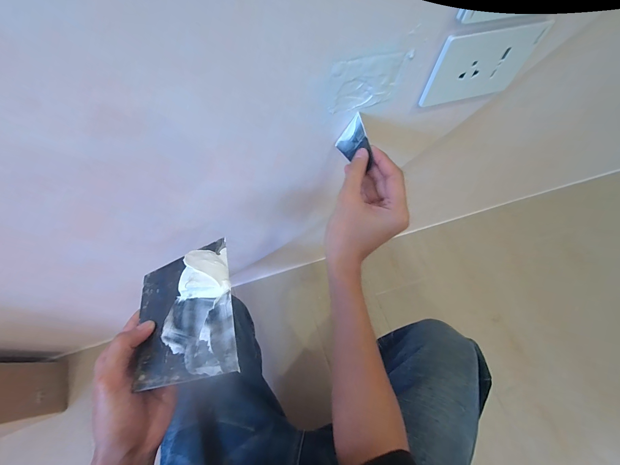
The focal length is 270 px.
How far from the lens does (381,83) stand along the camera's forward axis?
0.28 m

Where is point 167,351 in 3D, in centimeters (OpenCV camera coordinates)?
(-13.4, 11.2, 25.1)

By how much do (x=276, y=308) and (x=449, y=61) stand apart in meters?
0.69

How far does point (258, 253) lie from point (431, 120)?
38.9 cm

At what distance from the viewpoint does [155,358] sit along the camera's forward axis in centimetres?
25.1

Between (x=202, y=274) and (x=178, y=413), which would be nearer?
(x=202, y=274)

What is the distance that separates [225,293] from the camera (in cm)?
27.2

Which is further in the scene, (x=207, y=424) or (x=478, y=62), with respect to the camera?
(x=207, y=424)

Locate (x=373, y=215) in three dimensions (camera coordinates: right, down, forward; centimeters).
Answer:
(6.4, -1.7, 27.0)

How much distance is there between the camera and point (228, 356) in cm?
23.6

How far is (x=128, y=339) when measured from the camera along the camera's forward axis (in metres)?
0.24

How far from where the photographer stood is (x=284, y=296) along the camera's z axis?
0.79 meters

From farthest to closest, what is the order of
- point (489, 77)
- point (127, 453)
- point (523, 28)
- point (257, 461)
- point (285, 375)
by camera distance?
point (285, 375) > point (257, 461) > point (489, 77) > point (523, 28) > point (127, 453)

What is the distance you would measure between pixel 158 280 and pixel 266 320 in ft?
1.70

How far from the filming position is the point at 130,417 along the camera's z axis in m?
0.23

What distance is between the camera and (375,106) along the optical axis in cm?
30.4

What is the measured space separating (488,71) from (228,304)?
379mm

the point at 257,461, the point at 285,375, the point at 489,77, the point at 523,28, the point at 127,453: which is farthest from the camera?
the point at 285,375

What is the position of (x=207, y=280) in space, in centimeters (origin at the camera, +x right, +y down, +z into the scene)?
(-10.4, 4.8, 27.1)

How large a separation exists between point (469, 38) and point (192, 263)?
1.160ft

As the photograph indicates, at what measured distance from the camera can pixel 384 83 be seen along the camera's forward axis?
0.28 m

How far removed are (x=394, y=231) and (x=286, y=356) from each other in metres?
0.59

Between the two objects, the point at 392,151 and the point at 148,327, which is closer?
the point at 148,327
